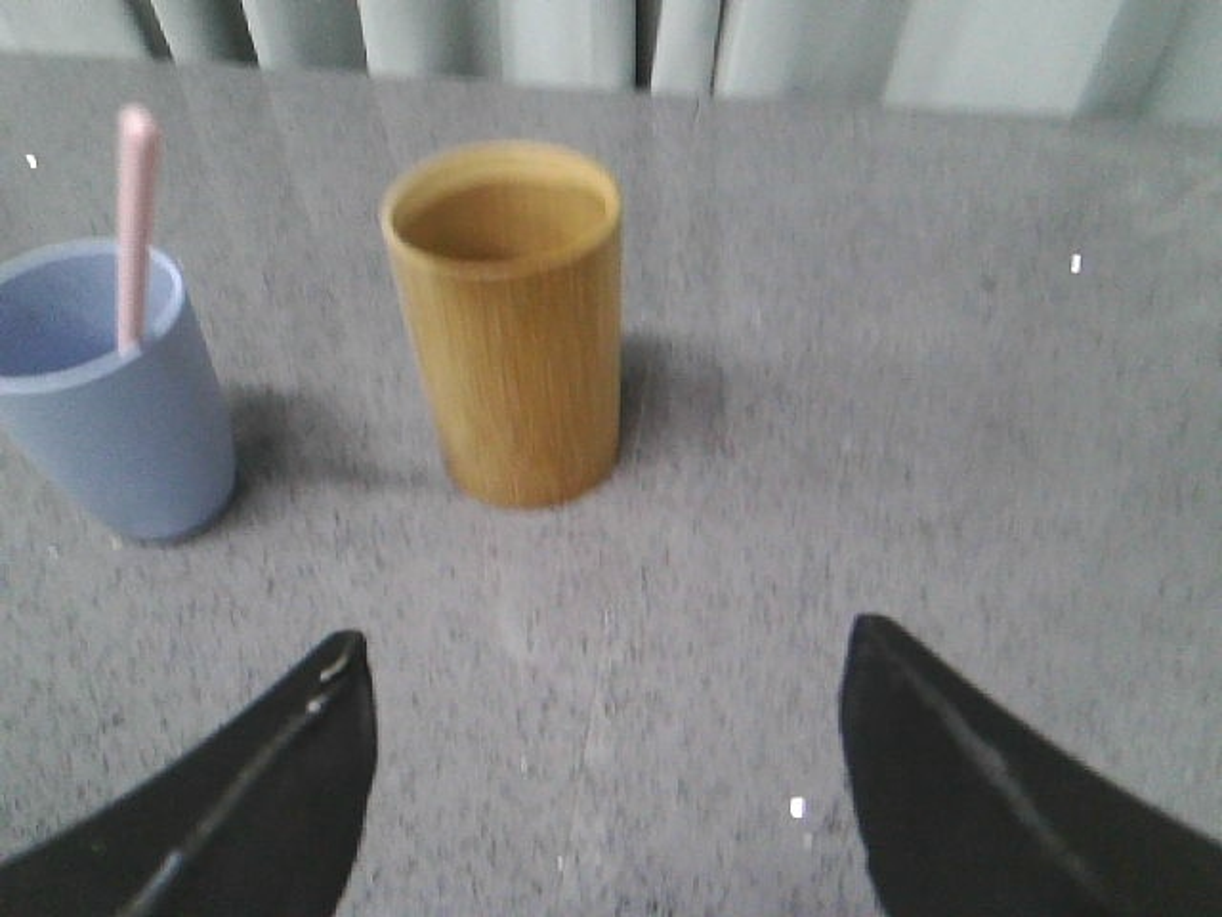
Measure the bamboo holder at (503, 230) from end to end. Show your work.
Physical size ≈ 14.2 cm
Edge pixels: (500, 142), (500, 505)
Size in the image = 505 − 142 = 363 px
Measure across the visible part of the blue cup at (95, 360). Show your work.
Physical size ≈ 11.6 cm
Edge pixels: (58, 245), (153, 539)
Size in the image = √((153 − 58)² + (539 − 245)²) = 309 px
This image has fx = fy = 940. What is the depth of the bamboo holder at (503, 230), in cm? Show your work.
Depth = focal length × physical size / size in the image = 940 × 14.2 / 363 = 36.8 cm
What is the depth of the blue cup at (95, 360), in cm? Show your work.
Depth = focal length × physical size / size in the image = 940 × 11.6 / 309 = 35.3 cm
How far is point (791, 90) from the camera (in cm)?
63.9
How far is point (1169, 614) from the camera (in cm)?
35.9
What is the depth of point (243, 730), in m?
0.088
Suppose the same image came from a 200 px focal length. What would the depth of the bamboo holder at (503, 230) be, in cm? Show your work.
Depth = focal length × physical size / size in the image = 200 × 14.2 / 363 = 7.8 cm
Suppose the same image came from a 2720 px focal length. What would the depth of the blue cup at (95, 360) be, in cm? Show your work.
Depth = focal length × physical size / size in the image = 2720 × 11.6 / 309 = 102.1 cm
